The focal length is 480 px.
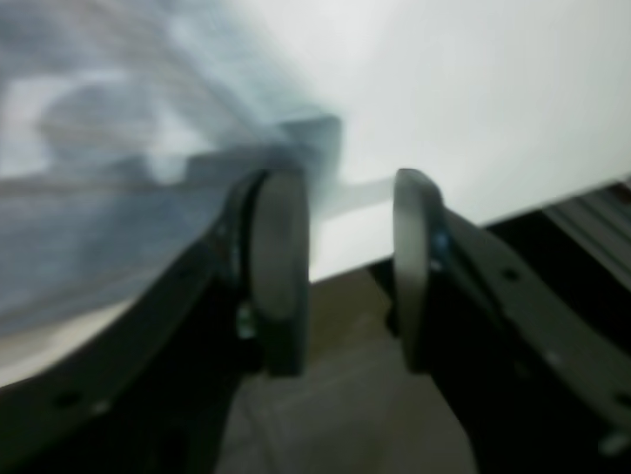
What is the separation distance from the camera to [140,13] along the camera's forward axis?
9.0 centimetres

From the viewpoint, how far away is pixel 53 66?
0.09m

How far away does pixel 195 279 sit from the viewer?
0.08 metres

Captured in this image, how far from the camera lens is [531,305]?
0.226ft

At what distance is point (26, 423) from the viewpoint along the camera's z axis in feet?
0.18

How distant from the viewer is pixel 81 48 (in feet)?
0.30
